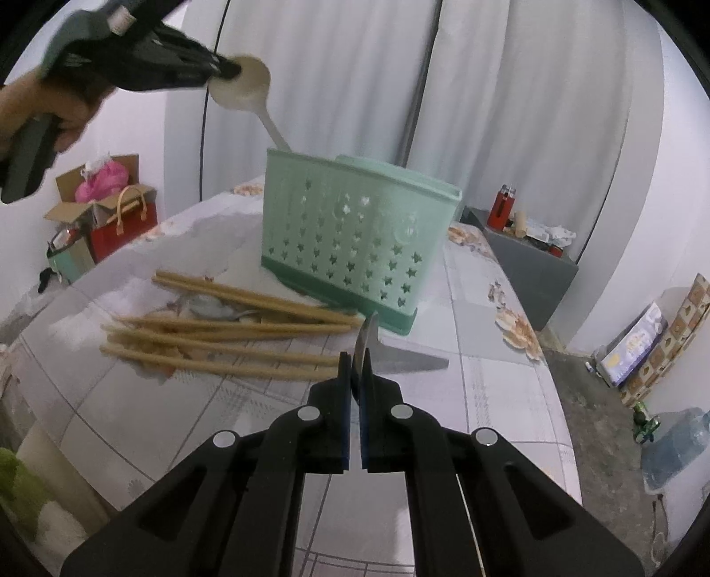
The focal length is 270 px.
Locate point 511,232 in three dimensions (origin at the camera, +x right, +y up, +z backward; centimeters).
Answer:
(68.6, 26.1, -100.9)

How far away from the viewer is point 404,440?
2.72 inches

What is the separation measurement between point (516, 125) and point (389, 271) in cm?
123.6

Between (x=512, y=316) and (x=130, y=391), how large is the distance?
43.1cm

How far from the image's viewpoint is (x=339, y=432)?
0.072 metres

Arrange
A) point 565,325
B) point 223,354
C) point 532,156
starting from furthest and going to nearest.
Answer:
1. point 565,325
2. point 532,156
3. point 223,354

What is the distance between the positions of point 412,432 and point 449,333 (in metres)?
0.232

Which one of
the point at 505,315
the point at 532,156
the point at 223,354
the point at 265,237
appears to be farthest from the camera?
the point at 532,156

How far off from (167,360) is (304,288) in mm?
158

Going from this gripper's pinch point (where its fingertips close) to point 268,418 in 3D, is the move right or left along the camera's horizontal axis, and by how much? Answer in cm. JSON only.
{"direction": "left", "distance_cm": 5.9}

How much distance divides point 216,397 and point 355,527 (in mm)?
131

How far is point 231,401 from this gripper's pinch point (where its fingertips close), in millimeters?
106

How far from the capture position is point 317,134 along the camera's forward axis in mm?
1024

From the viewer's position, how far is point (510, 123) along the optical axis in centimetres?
91.0

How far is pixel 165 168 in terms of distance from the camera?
0.897 metres

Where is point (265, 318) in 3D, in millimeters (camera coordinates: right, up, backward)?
(-81, -24, -246)

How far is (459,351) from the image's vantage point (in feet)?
0.854

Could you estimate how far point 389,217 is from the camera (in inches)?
8.51

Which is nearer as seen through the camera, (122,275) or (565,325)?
(122,275)

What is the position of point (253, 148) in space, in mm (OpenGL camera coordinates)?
(-460, 674, -1090)

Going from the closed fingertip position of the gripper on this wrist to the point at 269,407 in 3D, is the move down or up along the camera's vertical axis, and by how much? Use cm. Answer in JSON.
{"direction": "down", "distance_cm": 4.5}

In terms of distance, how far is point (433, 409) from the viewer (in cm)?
19.9

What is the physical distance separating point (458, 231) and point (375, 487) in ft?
1.879

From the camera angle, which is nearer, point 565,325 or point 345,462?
point 345,462

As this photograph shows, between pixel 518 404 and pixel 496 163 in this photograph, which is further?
pixel 496 163

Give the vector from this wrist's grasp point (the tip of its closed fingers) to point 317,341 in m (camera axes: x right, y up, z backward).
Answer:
(-0.032, -0.006, -0.109)

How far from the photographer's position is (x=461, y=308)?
0.324 metres
